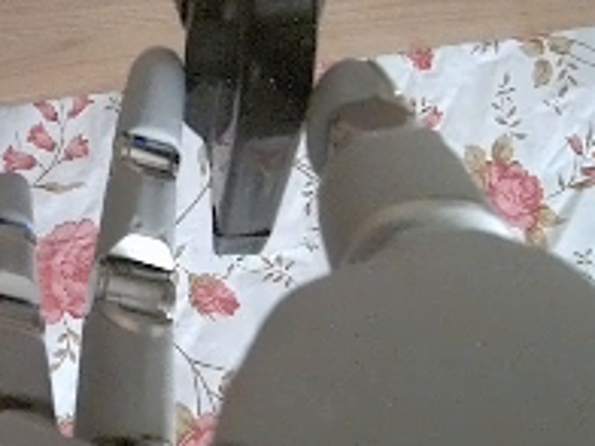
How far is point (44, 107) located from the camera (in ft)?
1.836

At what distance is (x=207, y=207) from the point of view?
59.6 cm

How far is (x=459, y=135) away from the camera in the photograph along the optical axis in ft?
2.219

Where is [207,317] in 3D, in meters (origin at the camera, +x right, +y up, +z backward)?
(-0.079, -0.074, -0.579)

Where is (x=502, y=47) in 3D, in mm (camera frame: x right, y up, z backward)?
(169, 145, -703)

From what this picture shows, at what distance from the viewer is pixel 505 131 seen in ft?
2.261

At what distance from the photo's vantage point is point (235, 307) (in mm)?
587

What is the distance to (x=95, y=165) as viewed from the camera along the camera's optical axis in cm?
56.5

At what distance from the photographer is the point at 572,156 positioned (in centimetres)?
70.2

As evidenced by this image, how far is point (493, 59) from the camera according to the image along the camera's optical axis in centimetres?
69.9

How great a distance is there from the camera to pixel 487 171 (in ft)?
2.223
